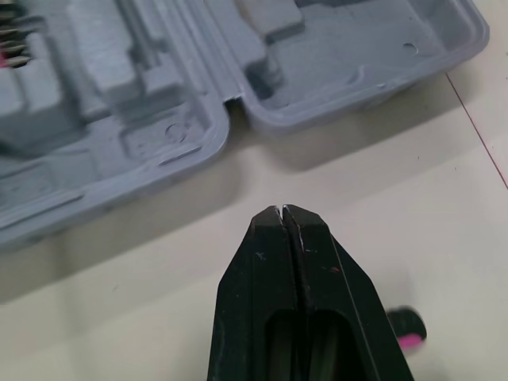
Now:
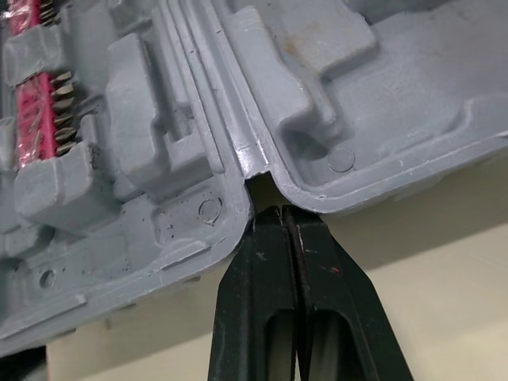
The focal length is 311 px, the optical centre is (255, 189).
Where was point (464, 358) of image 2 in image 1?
out of view
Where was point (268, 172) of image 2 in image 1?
moved
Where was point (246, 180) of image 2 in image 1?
moved
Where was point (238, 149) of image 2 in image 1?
moved
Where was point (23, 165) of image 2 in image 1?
out of view
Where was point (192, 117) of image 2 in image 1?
moved
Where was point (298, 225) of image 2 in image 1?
on the gripper
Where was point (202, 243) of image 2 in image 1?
moved
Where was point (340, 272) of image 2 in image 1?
on the gripper
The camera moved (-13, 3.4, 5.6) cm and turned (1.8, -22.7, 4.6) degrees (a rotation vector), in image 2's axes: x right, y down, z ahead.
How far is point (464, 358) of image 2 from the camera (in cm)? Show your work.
Match in image 1: out of view, so can't triangulate
Depth by eye ≈ 8.4 cm
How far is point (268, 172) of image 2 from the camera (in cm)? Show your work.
Match in image 1: it moved, so can't triangulate
Depth by eye ≈ 9.0 cm
